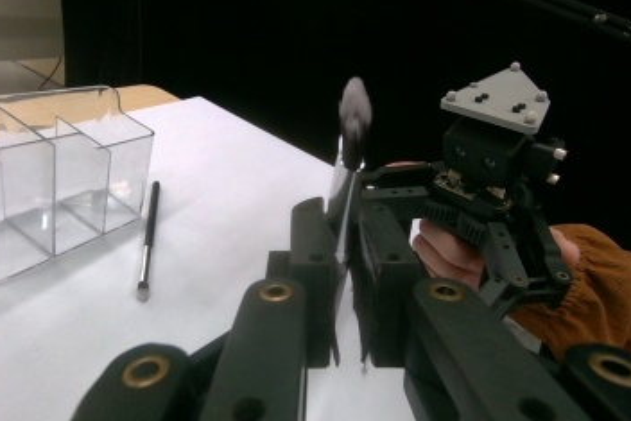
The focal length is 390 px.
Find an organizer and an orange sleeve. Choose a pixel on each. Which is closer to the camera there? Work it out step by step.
Organizer: pixel (36, 156), depth ≈ 22.7 cm
Orange sleeve: pixel (619, 310), depth ≈ 29.6 cm
Depths: 22.7 < 29.6
Answer: organizer
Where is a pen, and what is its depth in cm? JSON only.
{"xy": [144, 291], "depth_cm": 28.1}
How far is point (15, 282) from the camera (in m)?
0.26
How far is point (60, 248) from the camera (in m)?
0.28
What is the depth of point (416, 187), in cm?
25.4
